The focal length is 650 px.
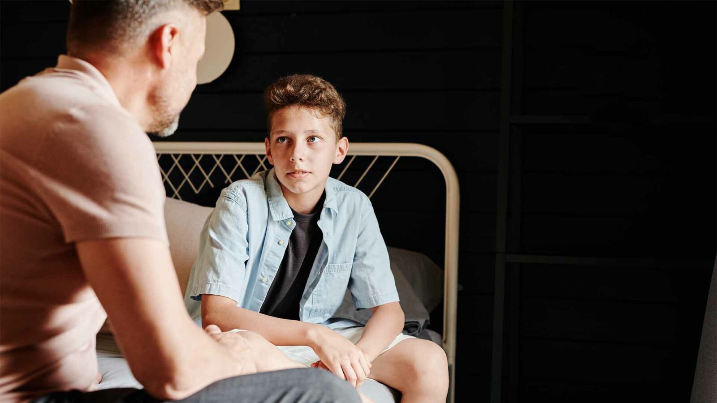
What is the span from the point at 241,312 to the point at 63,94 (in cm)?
78

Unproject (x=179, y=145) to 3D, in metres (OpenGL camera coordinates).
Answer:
(-0.66, 0.21, -2.38)

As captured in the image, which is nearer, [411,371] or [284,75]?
[411,371]

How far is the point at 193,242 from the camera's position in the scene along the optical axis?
1.91 metres

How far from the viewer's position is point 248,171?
2422 millimetres

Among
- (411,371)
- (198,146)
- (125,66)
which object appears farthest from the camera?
(198,146)

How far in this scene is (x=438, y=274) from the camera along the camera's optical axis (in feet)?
7.16

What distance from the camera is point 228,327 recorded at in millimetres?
1459

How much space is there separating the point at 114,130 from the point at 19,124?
0.13m

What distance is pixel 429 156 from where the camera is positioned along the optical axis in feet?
7.16

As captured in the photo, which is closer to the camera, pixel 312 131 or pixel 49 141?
pixel 49 141

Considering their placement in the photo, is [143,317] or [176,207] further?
[176,207]

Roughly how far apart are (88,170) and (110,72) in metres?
0.21

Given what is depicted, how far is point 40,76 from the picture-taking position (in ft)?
2.86

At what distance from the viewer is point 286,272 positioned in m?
1.66

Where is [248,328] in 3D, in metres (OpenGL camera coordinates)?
(-0.25, -0.29, -1.46)

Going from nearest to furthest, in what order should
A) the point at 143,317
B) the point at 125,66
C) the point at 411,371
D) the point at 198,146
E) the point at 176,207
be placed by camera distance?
the point at 143,317
the point at 125,66
the point at 411,371
the point at 176,207
the point at 198,146

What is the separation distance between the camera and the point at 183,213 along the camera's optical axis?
1.98m

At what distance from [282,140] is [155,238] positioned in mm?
878

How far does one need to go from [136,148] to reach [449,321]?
148 centimetres

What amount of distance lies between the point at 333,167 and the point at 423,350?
98cm

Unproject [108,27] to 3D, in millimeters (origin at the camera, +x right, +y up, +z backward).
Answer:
(-345, 241, -893)

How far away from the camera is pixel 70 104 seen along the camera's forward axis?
790mm
